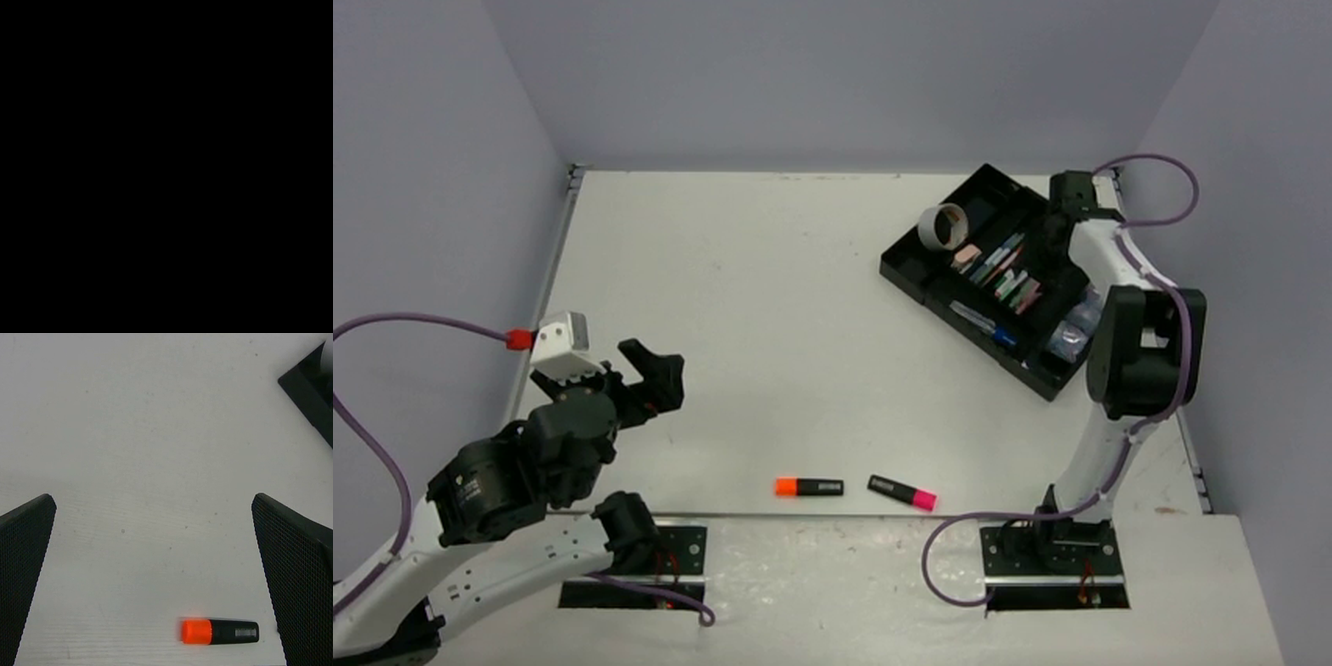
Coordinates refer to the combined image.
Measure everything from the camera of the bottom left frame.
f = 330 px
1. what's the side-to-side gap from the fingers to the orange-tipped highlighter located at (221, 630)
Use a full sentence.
For the fingers to line up with the orange-tipped highlighter located at (221, 630), the hand should shift 7.2 cm right.
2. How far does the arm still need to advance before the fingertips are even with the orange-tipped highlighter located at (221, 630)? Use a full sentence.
The forward offset of the orange-tipped highlighter located at (221, 630) from the gripper's fingertips along the gripper's axis is 3.2 cm.
